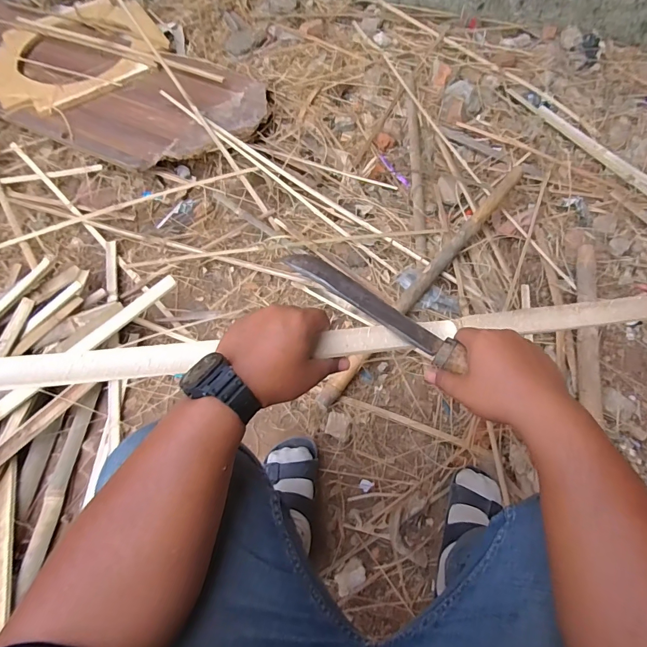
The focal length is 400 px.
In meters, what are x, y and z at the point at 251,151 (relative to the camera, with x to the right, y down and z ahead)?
(-0.179, -0.441, 1.065)

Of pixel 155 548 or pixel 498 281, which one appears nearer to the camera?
pixel 155 548

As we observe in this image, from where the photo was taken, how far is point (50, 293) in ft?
3.180

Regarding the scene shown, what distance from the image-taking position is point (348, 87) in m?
1.182

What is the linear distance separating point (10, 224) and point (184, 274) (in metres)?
0.499

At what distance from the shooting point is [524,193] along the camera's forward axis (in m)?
1.033

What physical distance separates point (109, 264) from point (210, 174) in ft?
1.202

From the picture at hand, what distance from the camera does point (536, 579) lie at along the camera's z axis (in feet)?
1.076

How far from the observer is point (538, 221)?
994 mm

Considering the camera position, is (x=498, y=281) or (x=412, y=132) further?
(x=412, y=132)

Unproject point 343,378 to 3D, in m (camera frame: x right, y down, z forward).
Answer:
(0.046, 0.115, 0.812)

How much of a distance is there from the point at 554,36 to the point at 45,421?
173.6 centimetres

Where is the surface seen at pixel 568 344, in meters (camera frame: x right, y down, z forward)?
(0.527, 0.045, 0.812)

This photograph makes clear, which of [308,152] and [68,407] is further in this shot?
[308,152]

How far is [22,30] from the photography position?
1.329 m

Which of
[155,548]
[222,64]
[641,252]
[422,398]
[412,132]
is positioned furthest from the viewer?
[222,64]

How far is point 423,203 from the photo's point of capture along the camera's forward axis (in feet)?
3.292

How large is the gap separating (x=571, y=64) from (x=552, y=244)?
673 mm

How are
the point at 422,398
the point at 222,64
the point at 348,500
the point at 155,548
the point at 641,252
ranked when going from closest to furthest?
the point at 155,548 < the point at 348,500 < the point at 422,398 < the point at 641,252 < the point at 222,64

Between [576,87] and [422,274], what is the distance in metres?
0.839

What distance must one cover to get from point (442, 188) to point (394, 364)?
0.493 metres

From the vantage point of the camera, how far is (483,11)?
128.3 cm

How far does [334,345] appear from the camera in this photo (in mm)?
422
